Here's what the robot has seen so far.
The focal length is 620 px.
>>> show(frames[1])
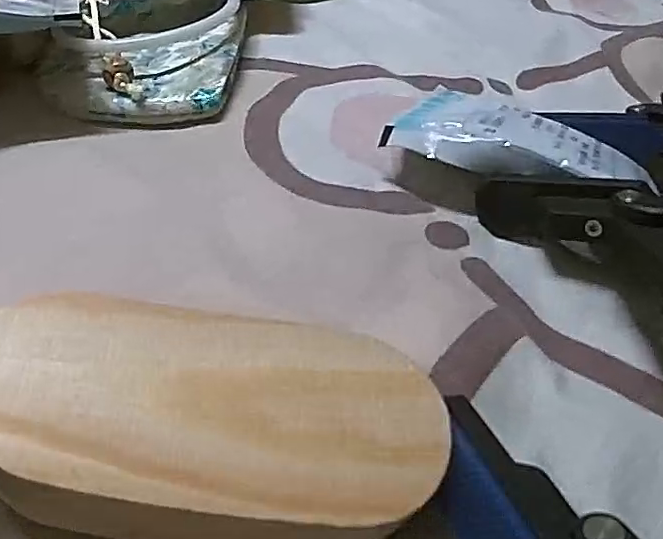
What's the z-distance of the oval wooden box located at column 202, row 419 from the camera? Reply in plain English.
The scene depth at the oval wooden box located at column 202, row 419 is 9.5 cm.

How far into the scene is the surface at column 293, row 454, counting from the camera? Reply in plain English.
The surface at column 293, row 454 sits 9.5 cm from the camera.

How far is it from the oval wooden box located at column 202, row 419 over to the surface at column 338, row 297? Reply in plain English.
A straight line from the oval wooden box located at column 202, row 419 to the surface at column 338, row 297 would be 6.6 cm long.

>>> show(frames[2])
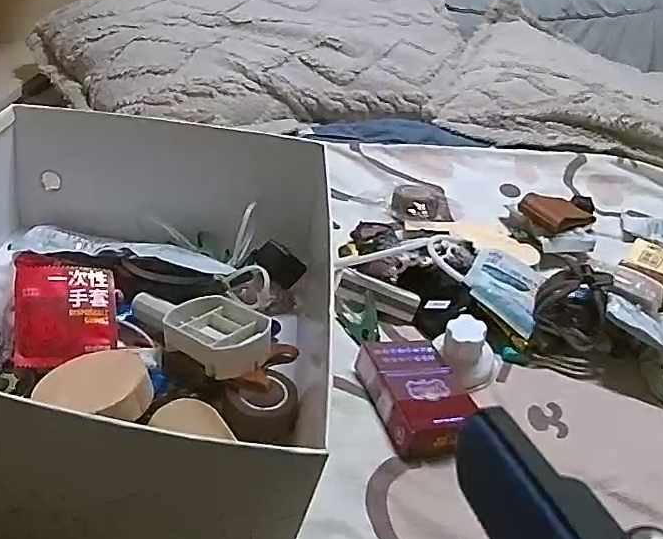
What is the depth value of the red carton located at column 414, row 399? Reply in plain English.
Relative to the camera, the red carton located at column 414, row 399 sits at a depth of 36.9 cm.

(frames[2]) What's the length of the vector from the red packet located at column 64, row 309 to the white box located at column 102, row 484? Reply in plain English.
In the real scene, the red packet located at column 64, row 309 and the white box located at column 102, row 484 are separated by 15.5 cm, point to point.

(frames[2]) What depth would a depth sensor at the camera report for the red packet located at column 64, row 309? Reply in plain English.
Seen from the camera, the red packet located at column 64, row 309 lies at a depth of 34.3 cm.

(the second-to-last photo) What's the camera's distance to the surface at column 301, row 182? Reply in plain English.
The distance between the lens and the surface at column 301, row 182 is 18.9 cm.

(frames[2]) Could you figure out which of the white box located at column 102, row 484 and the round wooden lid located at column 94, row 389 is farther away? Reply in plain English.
Between the white box located at column 102, row 484 and the round wooden lid located at column 94, row 389, the more distant from the lens is the round wooden lid.

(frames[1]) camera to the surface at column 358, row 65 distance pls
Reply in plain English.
The surface at column 358, row 65 is at a depth of 24.9 cm.

